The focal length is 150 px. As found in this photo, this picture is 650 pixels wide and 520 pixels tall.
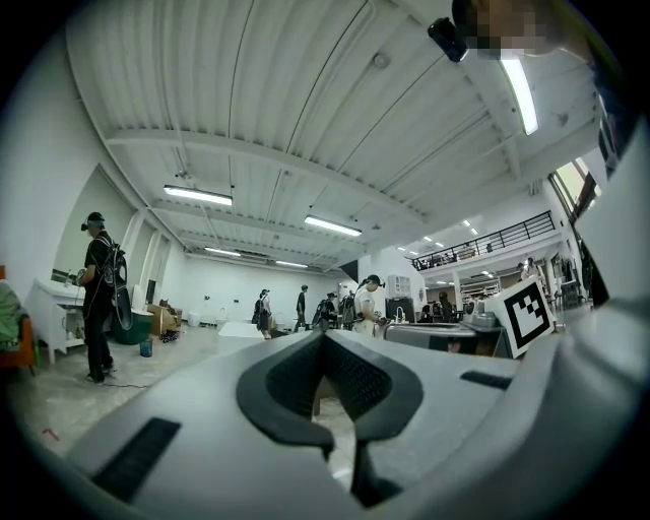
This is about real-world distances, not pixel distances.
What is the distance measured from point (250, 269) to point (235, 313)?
1.492 m

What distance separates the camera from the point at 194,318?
3.863 metres

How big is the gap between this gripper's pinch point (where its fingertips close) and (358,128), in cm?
192.4

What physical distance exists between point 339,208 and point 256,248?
313.7 centimetres

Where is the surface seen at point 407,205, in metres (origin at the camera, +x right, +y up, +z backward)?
(1.512, 0.994, -2.552)

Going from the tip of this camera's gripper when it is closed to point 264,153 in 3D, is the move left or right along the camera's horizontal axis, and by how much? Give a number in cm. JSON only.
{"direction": "left", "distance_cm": 70.4}

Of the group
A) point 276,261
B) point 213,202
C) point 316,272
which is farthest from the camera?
point 316,272

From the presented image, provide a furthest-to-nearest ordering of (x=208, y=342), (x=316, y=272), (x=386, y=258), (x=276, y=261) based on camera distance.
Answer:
(x=316, y=272), (x=276, y=261), (x=386, y=258), (x=208, y=342)

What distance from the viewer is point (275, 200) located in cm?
259.2

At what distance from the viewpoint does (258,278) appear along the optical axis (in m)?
4.827

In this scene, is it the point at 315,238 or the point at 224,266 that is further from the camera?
the point at 224,266

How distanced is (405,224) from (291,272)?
12.694 feet

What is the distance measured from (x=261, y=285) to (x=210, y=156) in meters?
4.029

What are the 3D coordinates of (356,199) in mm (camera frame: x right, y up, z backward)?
(540, 1035, -2520)

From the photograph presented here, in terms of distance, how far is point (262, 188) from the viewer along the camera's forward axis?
2.267 m

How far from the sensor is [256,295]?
4.713 m

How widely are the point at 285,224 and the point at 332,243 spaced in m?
1.306

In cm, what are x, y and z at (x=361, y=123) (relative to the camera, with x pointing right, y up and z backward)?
(36.8, 141.6, -126.6)

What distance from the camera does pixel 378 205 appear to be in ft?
8.672

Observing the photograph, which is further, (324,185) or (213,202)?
(213,202)

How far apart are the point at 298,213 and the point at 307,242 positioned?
145.3cm

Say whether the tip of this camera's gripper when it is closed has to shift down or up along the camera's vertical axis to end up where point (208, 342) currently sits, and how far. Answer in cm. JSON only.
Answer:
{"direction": "down", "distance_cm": 193.6}

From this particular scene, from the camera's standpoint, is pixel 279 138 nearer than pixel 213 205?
Yes

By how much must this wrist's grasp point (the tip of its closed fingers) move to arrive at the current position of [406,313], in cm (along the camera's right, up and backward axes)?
(188.7, -120.9, -313.4)

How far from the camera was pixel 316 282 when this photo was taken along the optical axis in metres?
5.281

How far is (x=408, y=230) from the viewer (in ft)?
10.637

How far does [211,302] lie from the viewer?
160.35 inches
